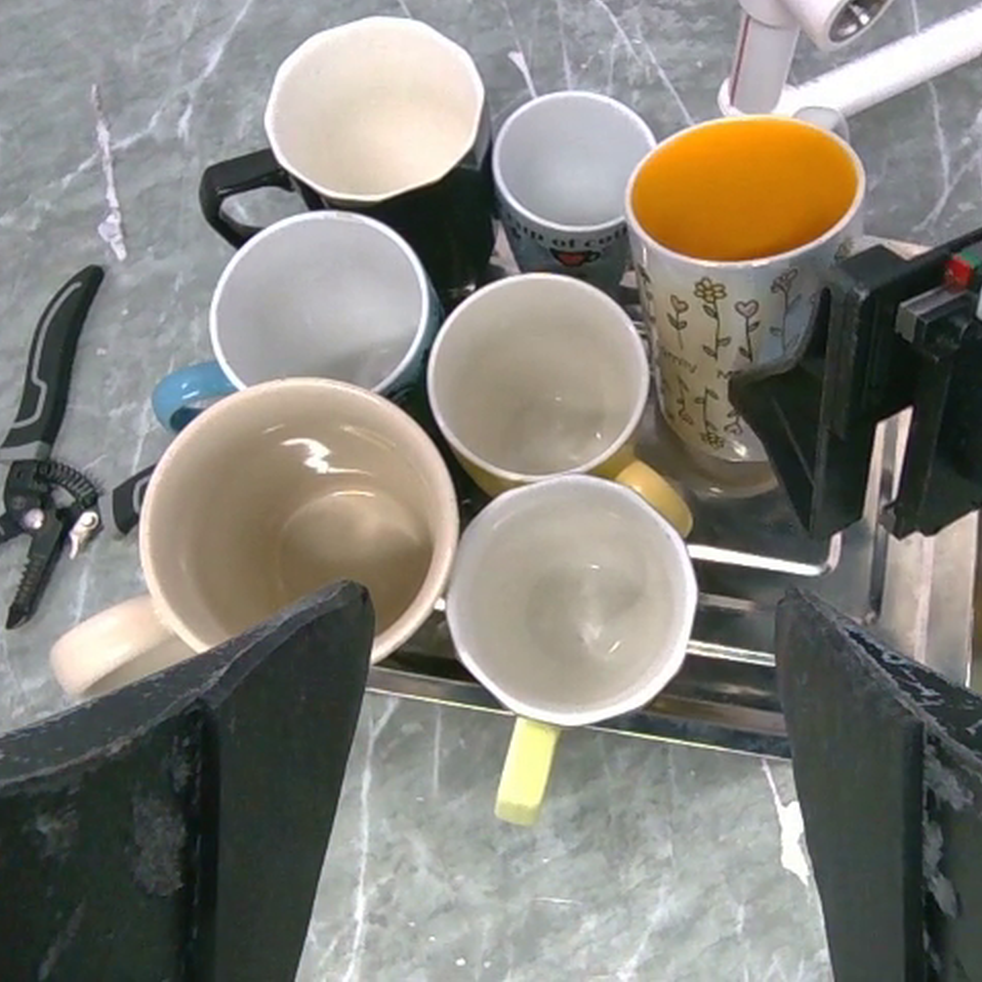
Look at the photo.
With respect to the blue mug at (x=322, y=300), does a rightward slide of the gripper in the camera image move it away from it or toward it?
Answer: away from it
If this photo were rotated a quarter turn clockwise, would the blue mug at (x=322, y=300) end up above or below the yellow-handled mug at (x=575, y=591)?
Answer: above
